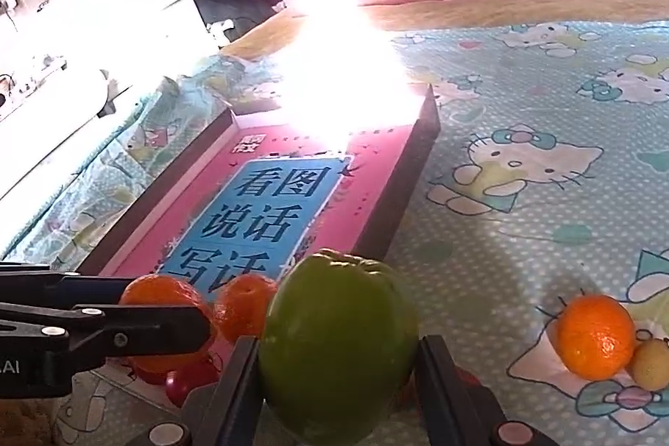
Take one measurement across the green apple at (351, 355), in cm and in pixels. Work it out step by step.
Actual size ~ 3.7 cm
Edge pixels: (262, 333), (412, 370)
Size in the image = sqrt((412 - 262)**2 + (370 - 333)**2) = 154 px
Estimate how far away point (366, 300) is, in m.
0.099
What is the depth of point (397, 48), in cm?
53.7
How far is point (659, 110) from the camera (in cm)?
29.3
